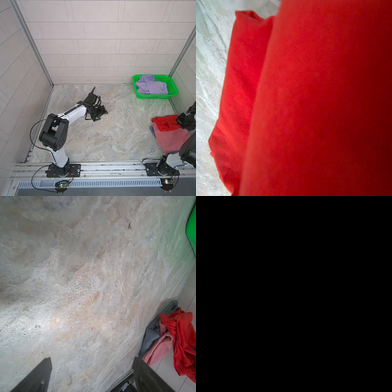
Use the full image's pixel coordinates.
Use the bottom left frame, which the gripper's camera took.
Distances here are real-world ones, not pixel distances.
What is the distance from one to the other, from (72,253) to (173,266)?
350 millimetres

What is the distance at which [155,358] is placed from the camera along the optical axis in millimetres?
422

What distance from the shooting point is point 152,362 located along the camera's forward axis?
1.419ft

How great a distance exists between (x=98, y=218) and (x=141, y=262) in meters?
0.133

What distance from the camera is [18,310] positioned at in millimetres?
113

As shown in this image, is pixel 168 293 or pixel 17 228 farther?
pixel 168 293

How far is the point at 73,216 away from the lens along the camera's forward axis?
0.394 feet

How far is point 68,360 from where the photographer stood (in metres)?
0.190

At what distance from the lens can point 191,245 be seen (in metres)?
0.394

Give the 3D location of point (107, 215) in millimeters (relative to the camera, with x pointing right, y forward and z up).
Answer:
(12, 147, 94)

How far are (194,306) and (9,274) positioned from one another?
716 mm

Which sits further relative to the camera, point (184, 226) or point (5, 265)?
point (184, 226)

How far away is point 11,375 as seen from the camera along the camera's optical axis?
13.0 cm

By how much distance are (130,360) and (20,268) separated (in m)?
0.439

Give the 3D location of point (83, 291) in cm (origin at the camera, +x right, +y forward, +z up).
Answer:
(-2.2, 16.1, 0.3)

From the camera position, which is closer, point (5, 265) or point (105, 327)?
point (5, 265)

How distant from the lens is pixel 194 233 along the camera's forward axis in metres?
0.304
